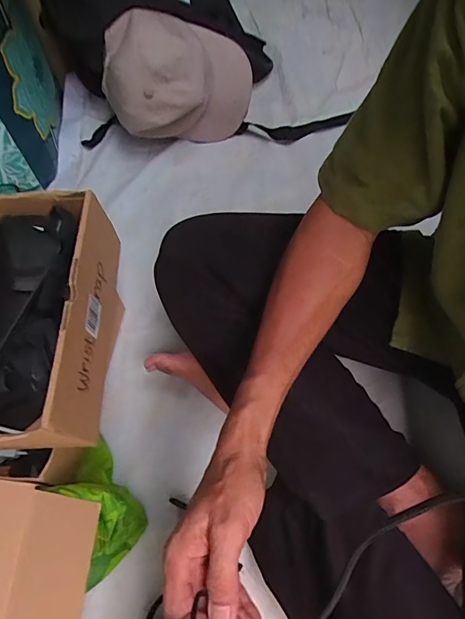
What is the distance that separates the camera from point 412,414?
537mm

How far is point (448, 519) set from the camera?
16.79 inches

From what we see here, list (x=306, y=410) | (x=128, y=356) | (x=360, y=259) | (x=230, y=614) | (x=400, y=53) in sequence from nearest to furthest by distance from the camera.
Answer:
1. (x=230, y=614)
2. (x=400, y=53)
3. (x=360, y=259)
4. (x=306, y=410)
5. (x=128, y=356)

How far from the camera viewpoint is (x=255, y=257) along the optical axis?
44.3 centimetres

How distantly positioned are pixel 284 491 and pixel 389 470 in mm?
114

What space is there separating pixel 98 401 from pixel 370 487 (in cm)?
29.5

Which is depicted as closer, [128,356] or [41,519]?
[41,519]

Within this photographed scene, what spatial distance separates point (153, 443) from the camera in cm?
53.3

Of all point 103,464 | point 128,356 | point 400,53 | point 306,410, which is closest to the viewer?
point 400,53

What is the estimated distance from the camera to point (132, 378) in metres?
0.566

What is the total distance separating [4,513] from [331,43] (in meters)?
1.043

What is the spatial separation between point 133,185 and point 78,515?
0.529 m

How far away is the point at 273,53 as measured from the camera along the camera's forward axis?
0.885m

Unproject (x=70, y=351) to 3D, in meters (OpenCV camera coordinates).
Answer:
(-0.150, 0.039, 0.387)

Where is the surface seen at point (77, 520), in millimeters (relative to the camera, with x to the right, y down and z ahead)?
(-152, 209, 407)

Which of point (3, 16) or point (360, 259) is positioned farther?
point (3, 16)

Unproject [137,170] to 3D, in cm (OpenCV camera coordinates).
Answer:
(-16.6, -24.4, 74.4)

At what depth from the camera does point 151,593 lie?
0.465 metres

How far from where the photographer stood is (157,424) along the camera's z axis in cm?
54.3

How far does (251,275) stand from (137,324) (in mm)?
251

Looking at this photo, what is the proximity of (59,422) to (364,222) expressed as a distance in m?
0.321

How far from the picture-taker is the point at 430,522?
0.428 meters

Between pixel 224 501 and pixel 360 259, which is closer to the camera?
pixel 224 501
